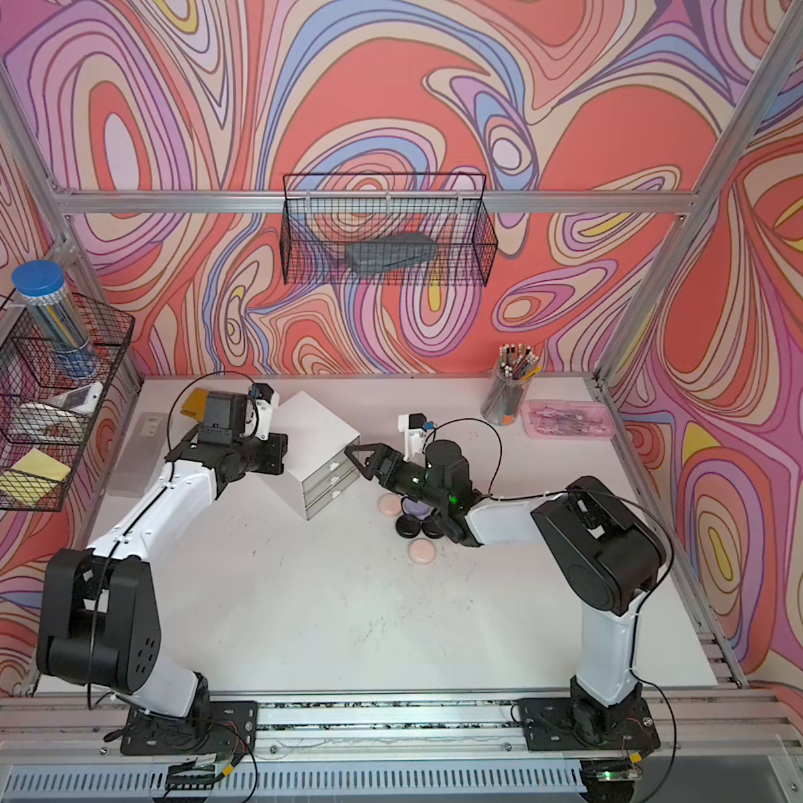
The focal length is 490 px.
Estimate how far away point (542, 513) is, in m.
0.554
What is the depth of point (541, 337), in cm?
118.8
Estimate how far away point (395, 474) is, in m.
0.846
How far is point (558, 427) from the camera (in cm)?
112.4
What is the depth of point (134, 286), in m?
1.060
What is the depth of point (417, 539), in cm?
94.6
